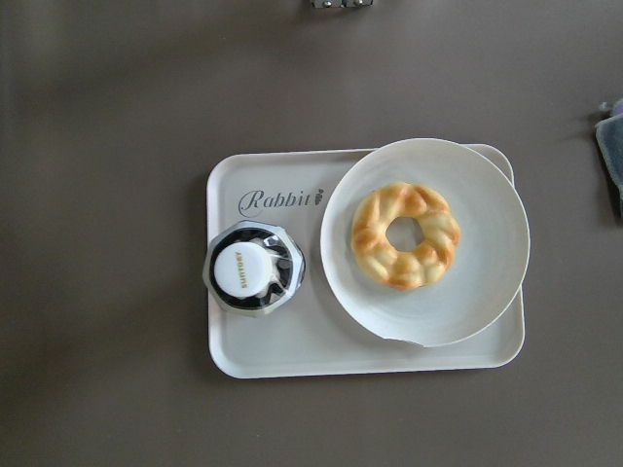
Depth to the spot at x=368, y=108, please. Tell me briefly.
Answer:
Depth: 46.9cm.
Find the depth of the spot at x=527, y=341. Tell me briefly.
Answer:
About 44.9cm.
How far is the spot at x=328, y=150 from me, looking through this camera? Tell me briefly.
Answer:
It's 46.6cm away.
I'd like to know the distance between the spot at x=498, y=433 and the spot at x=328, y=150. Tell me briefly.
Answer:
Roughly 32.9cm.
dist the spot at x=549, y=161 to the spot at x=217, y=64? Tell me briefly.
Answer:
Roughly 35.9cm in a straight line.
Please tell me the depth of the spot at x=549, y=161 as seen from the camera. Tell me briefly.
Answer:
46.3cm or so.
